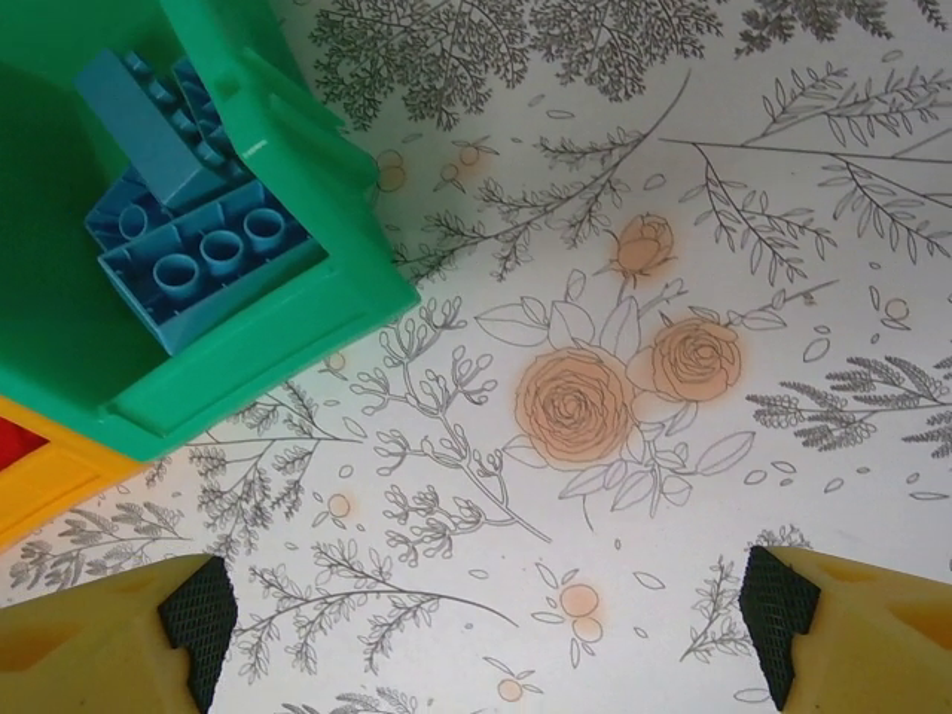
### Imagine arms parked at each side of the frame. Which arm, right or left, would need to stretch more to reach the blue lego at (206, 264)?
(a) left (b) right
b

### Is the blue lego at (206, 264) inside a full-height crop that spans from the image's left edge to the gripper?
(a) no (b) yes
b

